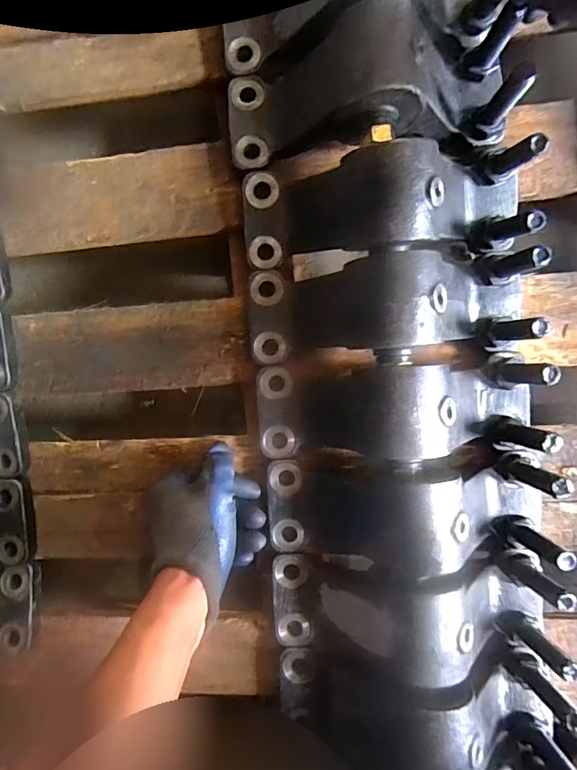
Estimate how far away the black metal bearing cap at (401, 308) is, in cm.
35.7
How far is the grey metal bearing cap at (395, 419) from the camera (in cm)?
36.1
